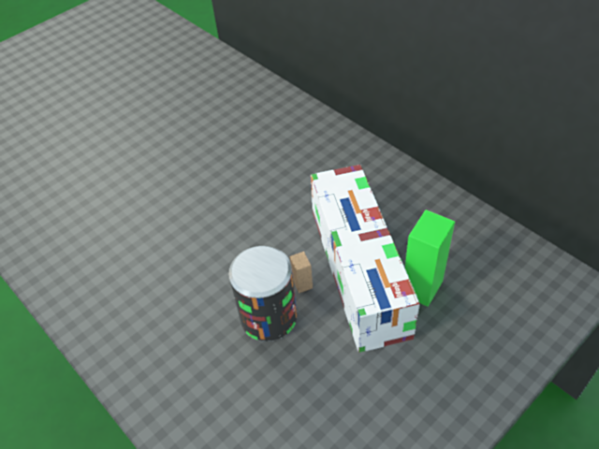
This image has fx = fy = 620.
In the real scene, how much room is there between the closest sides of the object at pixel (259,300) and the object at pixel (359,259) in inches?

2.4

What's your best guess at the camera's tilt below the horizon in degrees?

50

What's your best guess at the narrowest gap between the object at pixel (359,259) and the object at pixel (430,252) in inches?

0.3

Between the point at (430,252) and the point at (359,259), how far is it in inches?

3.4

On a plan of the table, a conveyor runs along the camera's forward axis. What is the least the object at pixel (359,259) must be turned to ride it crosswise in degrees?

77

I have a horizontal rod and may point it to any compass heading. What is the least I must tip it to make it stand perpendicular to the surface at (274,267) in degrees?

90

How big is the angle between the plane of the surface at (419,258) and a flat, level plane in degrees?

90

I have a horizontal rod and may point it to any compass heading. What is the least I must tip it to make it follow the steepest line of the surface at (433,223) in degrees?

0

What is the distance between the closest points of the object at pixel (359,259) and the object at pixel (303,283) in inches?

1.3

